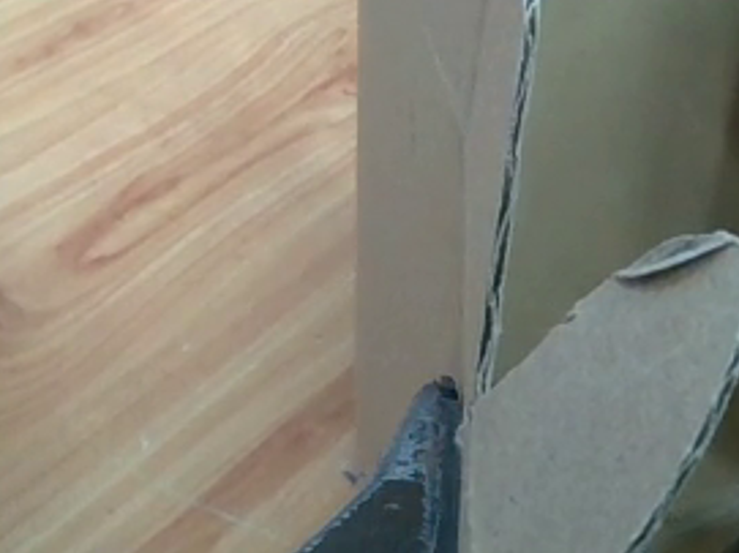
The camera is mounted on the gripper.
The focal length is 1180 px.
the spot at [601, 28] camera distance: 25 cm
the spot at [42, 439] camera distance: 34 cm
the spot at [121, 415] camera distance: 35 cm
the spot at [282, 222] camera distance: 40 cm
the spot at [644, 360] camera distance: 8 cm
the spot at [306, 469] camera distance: 35 cm
